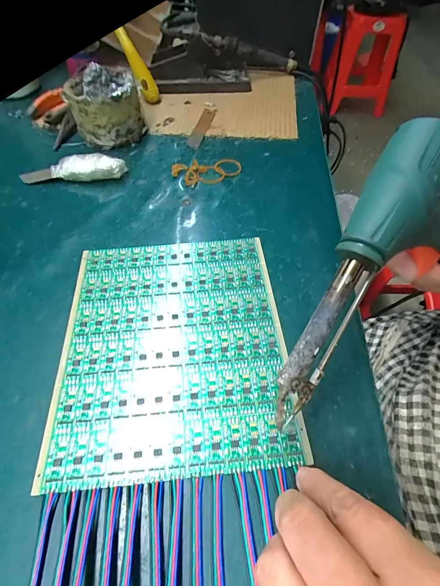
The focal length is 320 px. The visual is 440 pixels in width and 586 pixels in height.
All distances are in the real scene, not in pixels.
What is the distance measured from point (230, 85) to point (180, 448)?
0.486m

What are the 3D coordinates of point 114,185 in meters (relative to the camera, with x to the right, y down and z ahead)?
(-0.120, -0.123, 0.362)

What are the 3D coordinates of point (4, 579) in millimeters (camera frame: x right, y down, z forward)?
(-111, 148, 163)

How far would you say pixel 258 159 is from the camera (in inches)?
15.10

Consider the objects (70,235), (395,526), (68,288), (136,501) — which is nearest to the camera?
(395,526)

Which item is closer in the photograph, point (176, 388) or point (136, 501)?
point (136, 501)

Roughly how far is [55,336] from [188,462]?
5.57 inches

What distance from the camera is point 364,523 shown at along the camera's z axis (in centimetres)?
12.7

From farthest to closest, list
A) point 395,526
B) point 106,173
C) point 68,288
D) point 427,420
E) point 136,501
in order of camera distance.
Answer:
point 106,173 > point 68,288 > point 427,420 > point 136,501 > point 395,526

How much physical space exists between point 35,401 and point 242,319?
0.159 m

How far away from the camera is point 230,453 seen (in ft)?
0.637

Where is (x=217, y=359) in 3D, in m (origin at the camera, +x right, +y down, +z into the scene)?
(-0.002, 0.048, 0.232)

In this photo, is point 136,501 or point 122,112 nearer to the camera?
point 136,501

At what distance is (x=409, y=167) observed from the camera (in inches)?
6.75

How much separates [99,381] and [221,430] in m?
0.092

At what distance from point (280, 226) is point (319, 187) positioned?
0.260ft

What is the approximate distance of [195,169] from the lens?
363 millimetres

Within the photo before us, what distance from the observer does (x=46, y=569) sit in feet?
0.547

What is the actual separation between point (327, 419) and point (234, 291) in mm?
119

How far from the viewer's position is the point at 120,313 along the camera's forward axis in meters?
0.256

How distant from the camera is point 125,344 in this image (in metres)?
0.240

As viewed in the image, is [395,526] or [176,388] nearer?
[395,526]

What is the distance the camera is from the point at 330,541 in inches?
4.67
